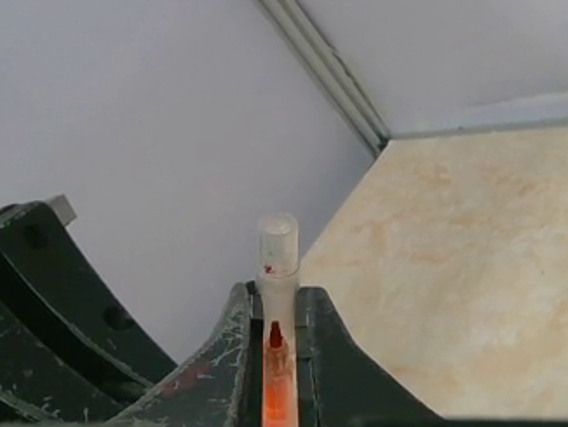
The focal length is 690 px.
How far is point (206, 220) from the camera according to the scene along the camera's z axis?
2.729 ft

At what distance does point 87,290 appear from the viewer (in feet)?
0.646

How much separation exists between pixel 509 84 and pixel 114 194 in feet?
1.504

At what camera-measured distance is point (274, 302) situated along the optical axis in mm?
138

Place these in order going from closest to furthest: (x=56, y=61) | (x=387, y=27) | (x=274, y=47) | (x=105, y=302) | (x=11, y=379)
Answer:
(x=11, y=379) → (x=105, y=302) → (x=56, y=61) → (x=387, y=27) → (x=274, y=47)

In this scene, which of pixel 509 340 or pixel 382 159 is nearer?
pixel 509 340

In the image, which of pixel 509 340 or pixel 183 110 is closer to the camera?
pixel 509 340

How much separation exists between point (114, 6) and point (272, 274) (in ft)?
2.295

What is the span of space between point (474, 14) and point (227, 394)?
2.281ft

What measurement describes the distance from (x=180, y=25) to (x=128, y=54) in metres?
0.076

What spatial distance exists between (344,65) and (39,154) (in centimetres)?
41.1

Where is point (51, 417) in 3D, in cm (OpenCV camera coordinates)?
(-5.8, 5.1, 17.2)

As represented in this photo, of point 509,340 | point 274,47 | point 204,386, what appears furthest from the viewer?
point 274,47

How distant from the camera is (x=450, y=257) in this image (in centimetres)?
65.2

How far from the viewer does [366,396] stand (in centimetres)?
9.2

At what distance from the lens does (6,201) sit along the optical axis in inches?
27.81

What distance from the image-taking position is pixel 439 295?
622 millimetres

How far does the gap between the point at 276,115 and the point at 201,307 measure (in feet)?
0.858

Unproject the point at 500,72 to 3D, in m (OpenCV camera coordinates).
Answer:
(0.241, -0.157, 0.751)

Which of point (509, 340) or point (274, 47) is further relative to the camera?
point (274, 47)

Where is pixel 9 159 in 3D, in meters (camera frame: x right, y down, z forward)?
(-0.281, -0.055, 0.707)

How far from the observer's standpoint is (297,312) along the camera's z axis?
140mm

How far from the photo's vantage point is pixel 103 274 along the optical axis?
766 millimetres
